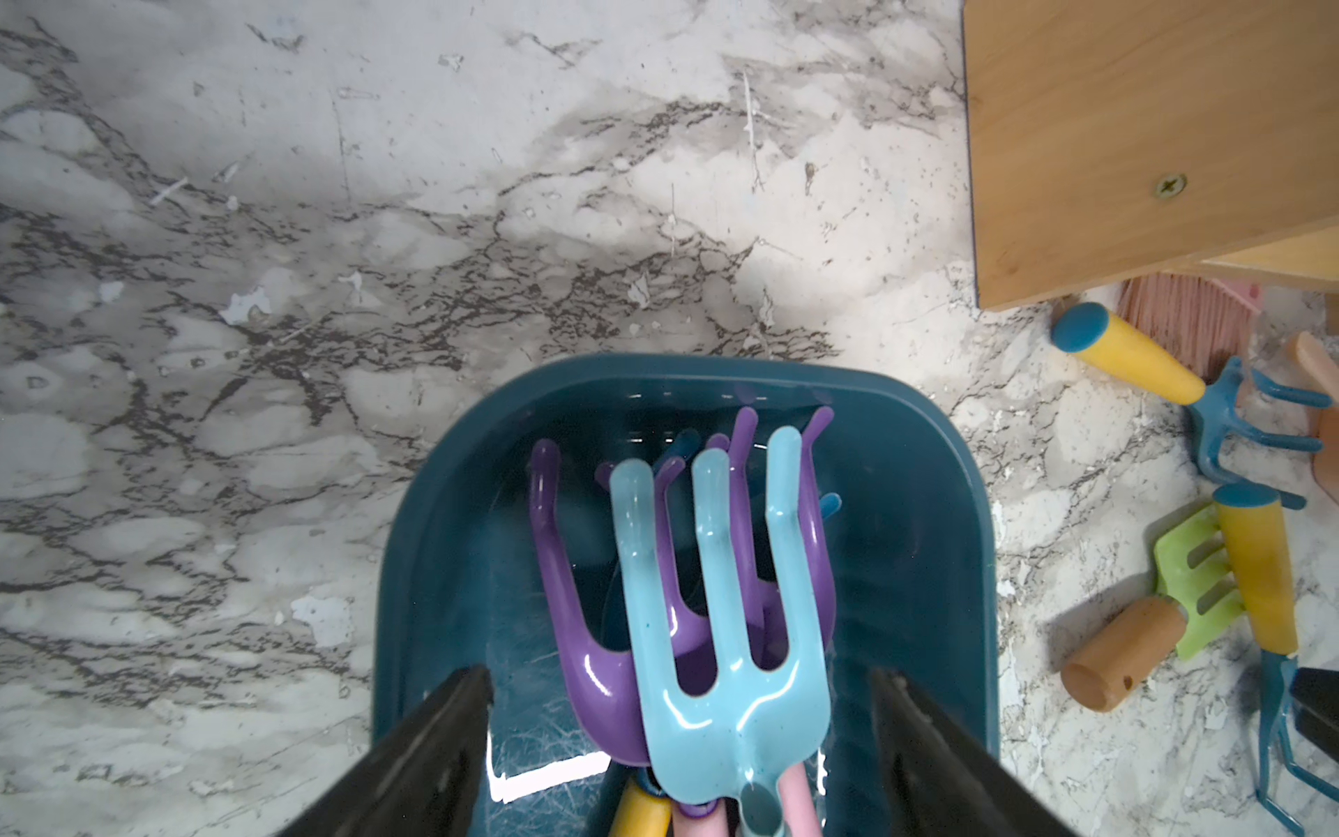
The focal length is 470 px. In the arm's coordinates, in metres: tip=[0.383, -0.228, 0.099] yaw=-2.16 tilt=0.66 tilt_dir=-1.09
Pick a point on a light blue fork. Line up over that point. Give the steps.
Light blue fork: at (723, 653)
Going straight down, the gripper lands at: (646, 656)
Error right in the picture: about 0.019 m
Error up in the picture: about 0.000 m
Picture right, in the arm's axes = (cos(yaw), sin(yaw)) = (cos(-2.16), sin(-2.16)) = (-0.556, -0.831)
Picture up, in the arm's axes = (-sin(yaw), cos(yaw)) = (0.831, -0.556)
Move = error right * picture right + error up * picture up = 0.019 * (-0.556, -0.831) + 0.000 * (0.831, -0.556) = (-0.011, -0.016) m
Goal = tip + move = (0.383, -0.228) + (-0.011, -0.016) = (0.372, -0.244) m
Distance to move = sqrt((-0.011)^2 + (-0.016)^2) = 0.019 m
Lined up before the move (within 0.02 m)? 0.019 < 0.02, so yes
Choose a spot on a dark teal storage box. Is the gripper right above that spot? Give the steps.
Dark teal storage box: at (932, 552)
Going straight down, the gripper lands at: (646, 656)
Error right in the picture: about 0.104 m
Error up in the picture: about 0.018 m
Picture right, in the arm's axes = (cos(yaw), sin(yaw)) = (cos(-2.16), sin(-2.16)) = (-0.556, -0.831)
Picture up, in the arm's axes = (-sin(yaw), cos(yaw)) = (0.831, -0.556)
Move = error right * picture right + error up * picture up = 0.104 * (-0.556, -0.831) + 0.018 * (0.831, -0.556) = (-0.043, -0.096) m
Goal = tip + move = (0.383, -0.228) + (-0.043, -0.096) = (0.340, -0.324) m
Distance to move = sqrt((-0.043)^2 + (-0.096)^2) = 0.105 m
Lined up (within 0.02 m)? 0.105 >= 0.02, so no
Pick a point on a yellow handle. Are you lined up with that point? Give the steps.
Yellow handle: at (1131, 359)
Going straight down, the gripper lands at: (646, 656)
Error right in the picture: about 0.268 m
Error up in the picture: about 0.097 m
Picture right, in the arm's axes = (cos(yaw), sin(yaw)) = (cos(-2.16), sin(-2.16)) = (-0.556, -0.831)
Picture up, in the arm's axes = (-sin(yaw), cos(yaw)) = (0.831, -0.556)
Move = error right * picture right + error up * picture up = 0.268 * (-0.556, -0.831) + 0.097 * (0.831, -0.556) = (-0.068, -0.277) m
Goal = tip + move = (0.383, -0.228) + (-0.068, -0.277) = (0.315, -0.505) m
Distance to move = sqrt((-0.068)^2 + (-0.277)^2) = 0.285 m
Lined up (within 0.02 m)? 0.285 >= 0.02, so no
